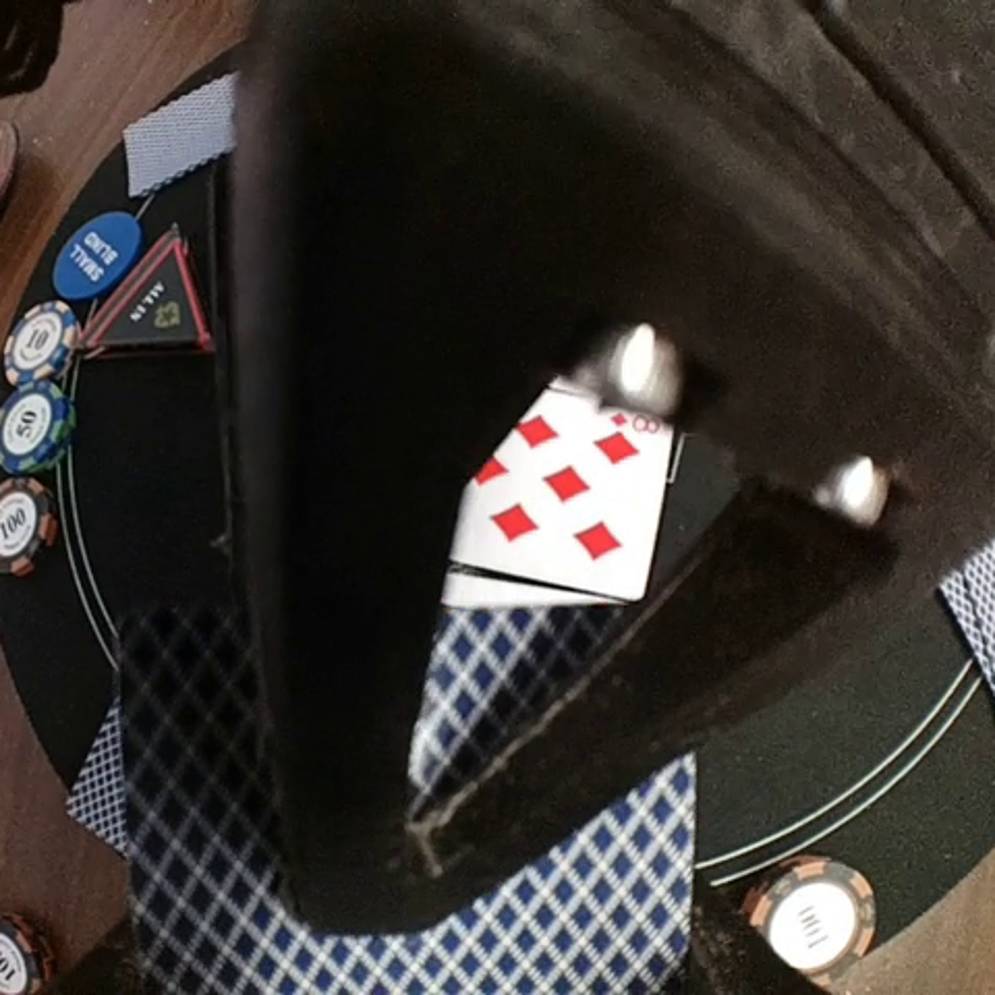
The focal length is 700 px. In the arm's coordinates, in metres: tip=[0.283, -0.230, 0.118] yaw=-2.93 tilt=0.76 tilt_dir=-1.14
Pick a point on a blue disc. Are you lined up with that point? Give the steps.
Blue disc: at (98, 258)
Going straight down, the gripper lands at: (434, 880)
Offset right in the image ≈ -0.173 m
Offset up in the image ≈ 0.218 m
Image right, in the arm's axes = (cos(yaw), sin(yaw)) = (cos(-2.93), sin(-2.93)) = (-0.978, -0.210)
Image up, in the arm's axes = (-sin(yaw), cos(yaw)) = (0.210, -0.978)
Move = offset right · image right + offset up · image up = -0.173 · (-0.978, -0.210) + 0.218 · (0.210, -0.978) = (0.215, -0.177) m
Goal = tip + move = (0.283, -0.230) + (0.215, -0.177) = (0.498, -0.407) m
Distance to move = √(0.215² + (-0.177)²) = 0.278 m
Lined up (within 0.02 m)? 0.278 ≥ 0.02, so no
